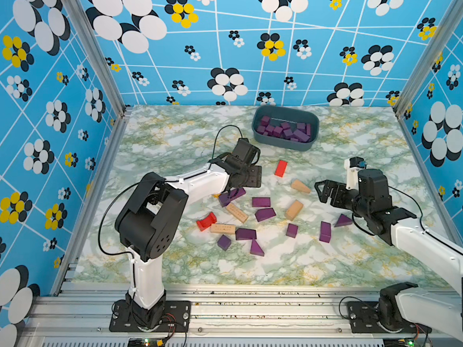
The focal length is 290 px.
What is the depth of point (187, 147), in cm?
110.8
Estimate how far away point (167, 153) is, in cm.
109.6
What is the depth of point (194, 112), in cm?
122.6
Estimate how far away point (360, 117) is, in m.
1.203
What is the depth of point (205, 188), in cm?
61.2
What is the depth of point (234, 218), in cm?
92.7
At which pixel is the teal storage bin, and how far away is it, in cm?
(287, 128), 112.3 cm
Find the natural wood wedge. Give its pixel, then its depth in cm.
(297, 184), 97.7 cm
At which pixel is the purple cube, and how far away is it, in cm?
(292, 229), 88.0 cm
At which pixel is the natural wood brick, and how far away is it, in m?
(295, 208), 0.929 m
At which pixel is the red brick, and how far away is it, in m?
(281, 166), 1.044 m
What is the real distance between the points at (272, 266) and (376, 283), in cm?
28.8
